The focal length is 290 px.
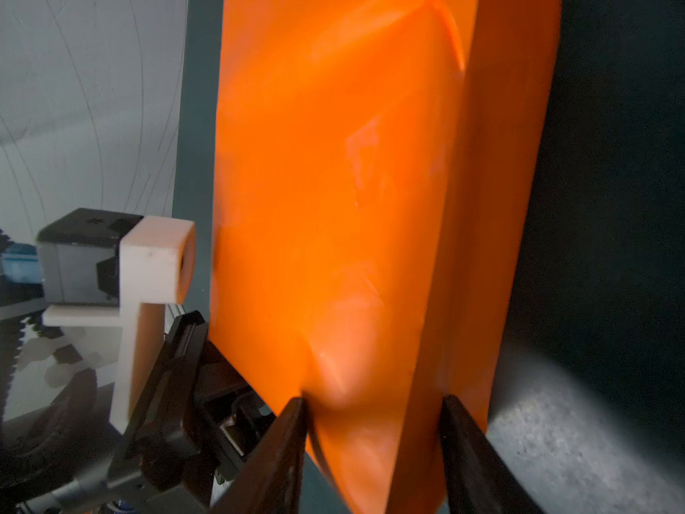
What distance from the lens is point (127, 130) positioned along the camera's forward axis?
1.709 feet

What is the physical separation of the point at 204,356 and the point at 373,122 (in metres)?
0.156

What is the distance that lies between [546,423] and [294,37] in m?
0.159

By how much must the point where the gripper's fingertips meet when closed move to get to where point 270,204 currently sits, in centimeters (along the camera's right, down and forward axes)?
(-3.4, -6.5, 1.0)

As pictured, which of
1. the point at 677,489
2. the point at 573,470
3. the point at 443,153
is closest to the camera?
the point at 443,153

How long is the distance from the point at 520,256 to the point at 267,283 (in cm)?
10.2

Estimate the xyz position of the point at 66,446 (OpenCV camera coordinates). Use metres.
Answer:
(-0.128, 0.083, 0.151)

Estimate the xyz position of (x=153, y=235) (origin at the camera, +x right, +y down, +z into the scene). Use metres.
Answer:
(-0.077, -0.009, 0.127)

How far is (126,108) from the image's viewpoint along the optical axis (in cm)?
50.7

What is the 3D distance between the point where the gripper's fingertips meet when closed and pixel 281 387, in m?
0.032

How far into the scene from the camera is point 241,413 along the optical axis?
0.167 metres

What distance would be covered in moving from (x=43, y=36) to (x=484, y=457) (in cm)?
66.1

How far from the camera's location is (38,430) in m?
0.151

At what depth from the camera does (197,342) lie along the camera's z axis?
176 millimetres

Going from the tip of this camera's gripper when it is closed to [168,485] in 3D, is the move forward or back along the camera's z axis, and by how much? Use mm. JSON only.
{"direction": "forward", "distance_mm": 44}

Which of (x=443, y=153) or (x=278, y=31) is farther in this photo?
(x=278, y=31)

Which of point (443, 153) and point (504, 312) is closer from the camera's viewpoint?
point (443, 153)

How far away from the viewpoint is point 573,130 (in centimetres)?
9.9

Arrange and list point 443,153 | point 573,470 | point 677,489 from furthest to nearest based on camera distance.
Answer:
point 573,470 > point 677,489 > point 443,153

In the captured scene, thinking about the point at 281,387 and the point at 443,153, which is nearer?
the point at 443,153

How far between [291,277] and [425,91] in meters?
0.065

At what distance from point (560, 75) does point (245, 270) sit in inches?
5.66

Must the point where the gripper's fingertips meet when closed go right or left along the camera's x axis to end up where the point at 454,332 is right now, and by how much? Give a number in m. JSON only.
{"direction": "right", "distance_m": 0.023}

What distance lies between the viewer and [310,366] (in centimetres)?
9.3

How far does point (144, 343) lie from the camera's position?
142mm

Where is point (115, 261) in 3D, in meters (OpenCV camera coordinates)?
(-0.086, 0.001, 0.119)

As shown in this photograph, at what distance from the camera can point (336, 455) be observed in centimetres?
8.7
